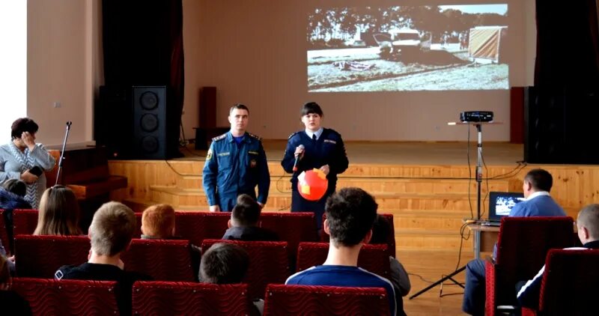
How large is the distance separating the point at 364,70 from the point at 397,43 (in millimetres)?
844

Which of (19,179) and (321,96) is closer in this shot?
(19,179)

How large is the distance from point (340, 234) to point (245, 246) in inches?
45.3

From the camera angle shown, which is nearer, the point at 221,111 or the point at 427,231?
the point at 427,231

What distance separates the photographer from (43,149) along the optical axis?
6.26 metres

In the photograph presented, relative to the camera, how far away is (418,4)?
14.7m

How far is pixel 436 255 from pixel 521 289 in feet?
11.7

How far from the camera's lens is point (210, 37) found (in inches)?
603

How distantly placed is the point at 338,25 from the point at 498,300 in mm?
11634

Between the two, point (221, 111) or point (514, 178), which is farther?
point (221, 111)

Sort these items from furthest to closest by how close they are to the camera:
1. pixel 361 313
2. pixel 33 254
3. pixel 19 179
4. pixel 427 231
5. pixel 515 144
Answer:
pixel 515 144 > pixel 427 231 > pixel 19 179 > pixel 33 254 > pixel 361 313

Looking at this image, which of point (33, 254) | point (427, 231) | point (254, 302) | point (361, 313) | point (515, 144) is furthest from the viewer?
point (515, 144)

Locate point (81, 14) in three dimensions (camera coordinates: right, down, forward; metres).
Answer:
(-2.76, -1.81, 9.35)

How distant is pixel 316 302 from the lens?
7.68ft

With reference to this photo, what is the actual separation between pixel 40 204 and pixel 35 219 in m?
0.69

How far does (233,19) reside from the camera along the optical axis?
15289 millimetres

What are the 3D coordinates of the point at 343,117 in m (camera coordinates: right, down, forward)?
(0.89, -0.83, 15.02)

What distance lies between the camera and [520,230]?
165 inches

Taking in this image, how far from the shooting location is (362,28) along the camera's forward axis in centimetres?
1487

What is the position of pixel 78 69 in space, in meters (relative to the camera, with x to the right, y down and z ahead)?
(-2.77, -1.12, 9.29)

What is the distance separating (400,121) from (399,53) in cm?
136

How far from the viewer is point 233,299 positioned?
2.41m

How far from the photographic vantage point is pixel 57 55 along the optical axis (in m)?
8.62
